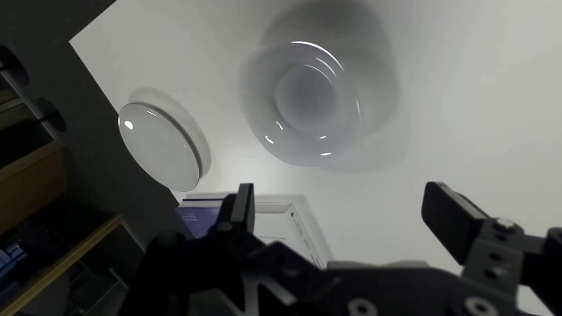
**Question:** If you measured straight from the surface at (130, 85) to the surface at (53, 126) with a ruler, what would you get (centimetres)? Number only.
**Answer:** 295.4

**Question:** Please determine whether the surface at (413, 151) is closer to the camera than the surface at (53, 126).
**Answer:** Yes

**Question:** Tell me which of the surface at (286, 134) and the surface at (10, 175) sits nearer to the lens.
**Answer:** surface at (286, 134)

